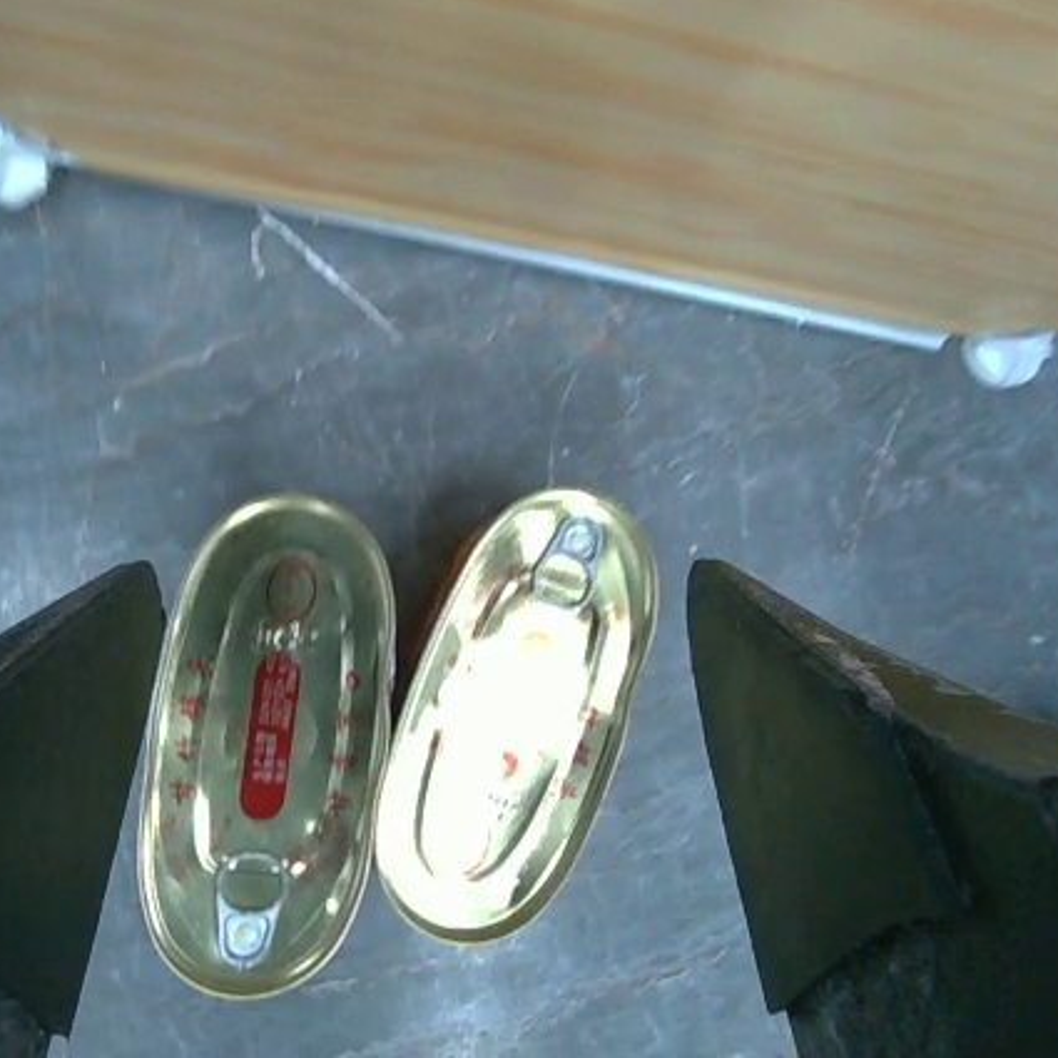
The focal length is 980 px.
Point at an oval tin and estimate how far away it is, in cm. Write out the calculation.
Pixel: (272, 698)
Edges: (245, 995), (290, 497)
Span in the image = sqrt((290 - 245)^2 + (995 - 497)^2) = 500 px
Real span: about 14.6 cm
Depth = focal length * real span / span in the image = 980 * 14.6 / 500 = 28.6 cm
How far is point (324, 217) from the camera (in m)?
0.352
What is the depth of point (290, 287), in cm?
35.2
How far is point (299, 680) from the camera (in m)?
0.298
